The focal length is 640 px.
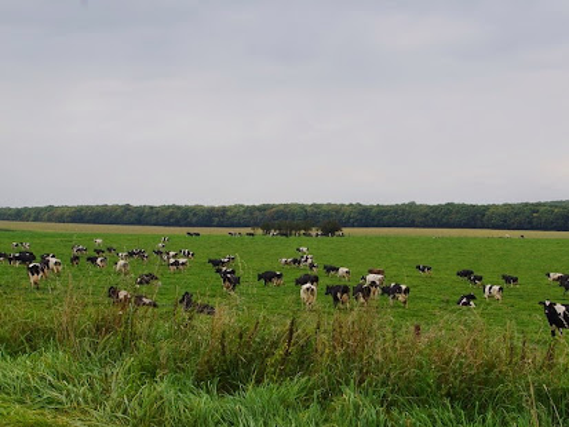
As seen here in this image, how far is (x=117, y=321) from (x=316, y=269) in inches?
1420

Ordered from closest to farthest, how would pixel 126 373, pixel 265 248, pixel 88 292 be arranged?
pixel 126 373, pixel 88 292, pixel 265 248

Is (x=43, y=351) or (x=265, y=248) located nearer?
(x=43, y=351)

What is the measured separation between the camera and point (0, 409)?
7.36 metres

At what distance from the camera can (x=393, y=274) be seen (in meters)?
42.6

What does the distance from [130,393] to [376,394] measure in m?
2.90

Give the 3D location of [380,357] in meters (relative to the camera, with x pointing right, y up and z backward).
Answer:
(1.16, -1.73, -7.52)

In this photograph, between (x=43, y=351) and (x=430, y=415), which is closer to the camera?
(x=430, y=415)

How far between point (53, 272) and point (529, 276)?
30.8 m

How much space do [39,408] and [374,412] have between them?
12.8 feet

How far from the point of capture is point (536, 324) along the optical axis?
2271 cm

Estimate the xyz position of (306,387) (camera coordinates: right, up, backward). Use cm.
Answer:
(27, -208, -755)

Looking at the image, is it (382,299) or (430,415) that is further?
(382,299)

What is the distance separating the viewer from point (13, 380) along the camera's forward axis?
836 centimetres

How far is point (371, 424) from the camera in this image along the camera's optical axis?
21.2 feet

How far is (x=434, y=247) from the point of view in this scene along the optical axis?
7434 centimetres

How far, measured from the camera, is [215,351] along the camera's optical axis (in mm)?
8461

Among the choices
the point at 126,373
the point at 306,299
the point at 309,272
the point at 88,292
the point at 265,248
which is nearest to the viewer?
the point at 126,373

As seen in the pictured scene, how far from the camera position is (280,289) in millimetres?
33689

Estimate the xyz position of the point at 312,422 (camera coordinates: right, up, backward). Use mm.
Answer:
(288, -2164, -6528)

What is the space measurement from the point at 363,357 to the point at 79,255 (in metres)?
44.7

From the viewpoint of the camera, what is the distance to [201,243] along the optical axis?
247ft

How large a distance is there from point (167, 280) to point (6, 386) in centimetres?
2853
